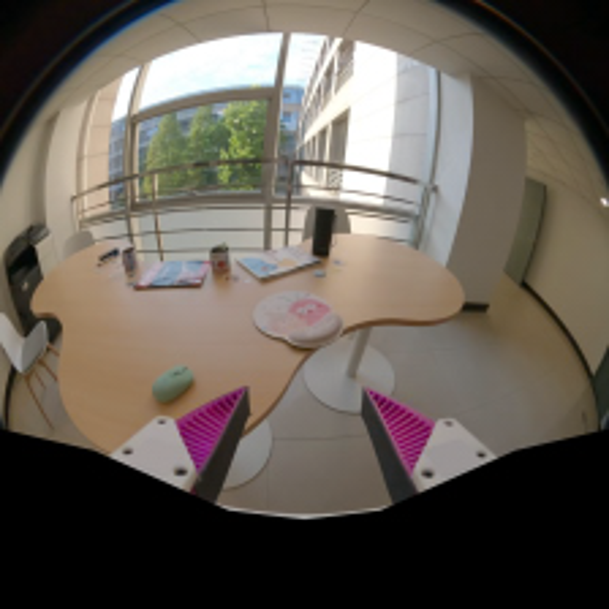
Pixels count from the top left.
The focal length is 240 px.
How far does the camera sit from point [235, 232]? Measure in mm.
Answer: 2115
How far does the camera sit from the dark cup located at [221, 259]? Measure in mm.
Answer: 784
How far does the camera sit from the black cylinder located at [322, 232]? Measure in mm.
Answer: 949
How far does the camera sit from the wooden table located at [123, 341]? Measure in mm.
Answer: 488
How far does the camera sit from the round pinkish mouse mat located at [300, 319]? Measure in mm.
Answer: 631
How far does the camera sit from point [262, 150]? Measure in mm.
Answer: 1677
